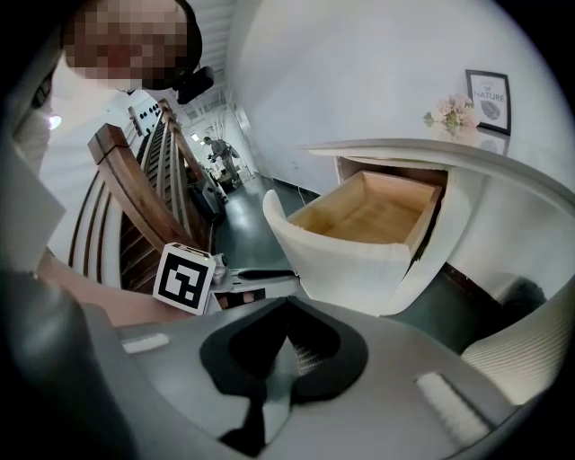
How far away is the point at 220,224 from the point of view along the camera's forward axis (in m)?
2.090

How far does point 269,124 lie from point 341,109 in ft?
4.369

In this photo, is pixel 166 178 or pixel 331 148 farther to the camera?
pixel 166 178

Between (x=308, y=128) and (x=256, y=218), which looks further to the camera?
(x=256, y=218)

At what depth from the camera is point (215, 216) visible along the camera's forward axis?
1960 millimetres

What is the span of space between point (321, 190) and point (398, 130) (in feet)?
3.326

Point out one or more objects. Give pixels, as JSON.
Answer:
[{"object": "open drawer", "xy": [369, 210]}]

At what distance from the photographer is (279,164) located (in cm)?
211.0

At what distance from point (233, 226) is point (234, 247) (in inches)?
20.25

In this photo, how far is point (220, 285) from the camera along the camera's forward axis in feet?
0.515

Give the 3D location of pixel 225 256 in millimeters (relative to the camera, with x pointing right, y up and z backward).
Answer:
(-664, -303, -1393)

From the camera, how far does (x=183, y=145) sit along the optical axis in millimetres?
1874

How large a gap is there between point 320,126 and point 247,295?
1.199 m

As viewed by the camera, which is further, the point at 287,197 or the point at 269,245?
the point at 287,197

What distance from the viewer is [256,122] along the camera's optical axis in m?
1.934

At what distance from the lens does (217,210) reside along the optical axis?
2.068 meters

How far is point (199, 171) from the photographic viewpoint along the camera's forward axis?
219.1 cm

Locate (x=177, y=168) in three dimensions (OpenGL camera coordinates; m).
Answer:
(-1.549, 0.856, -1.524)
